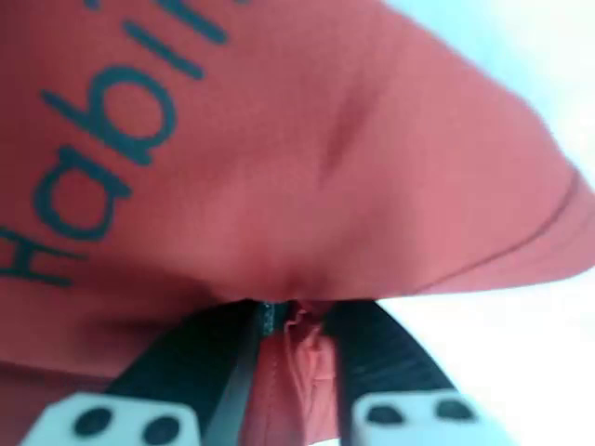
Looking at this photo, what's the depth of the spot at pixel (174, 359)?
93 mm
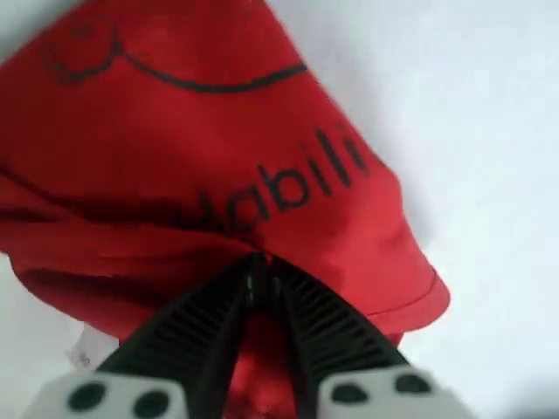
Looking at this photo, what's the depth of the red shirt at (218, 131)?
137 mm
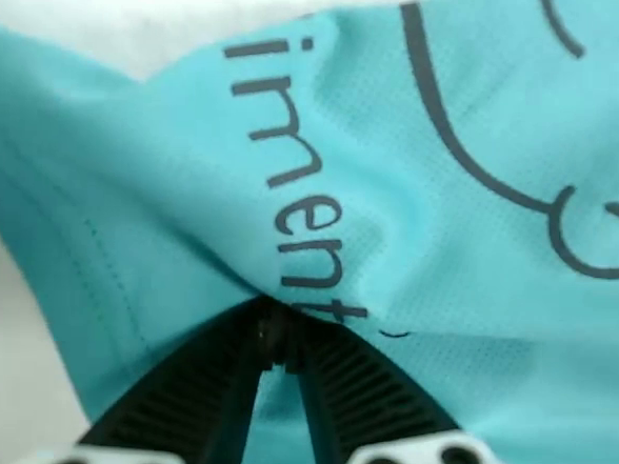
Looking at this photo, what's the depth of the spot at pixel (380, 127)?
102 mm
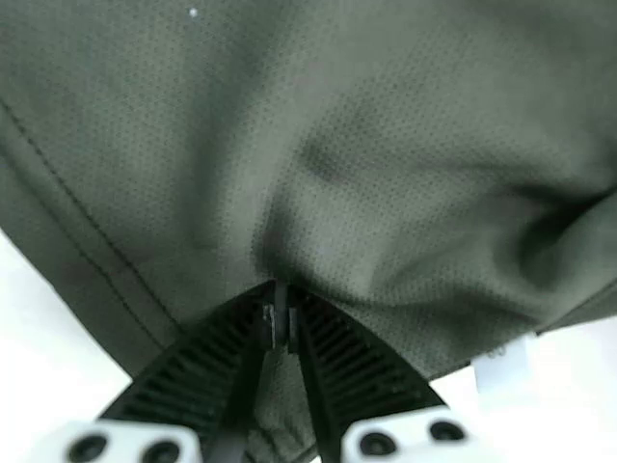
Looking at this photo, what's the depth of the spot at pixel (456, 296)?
128 mm
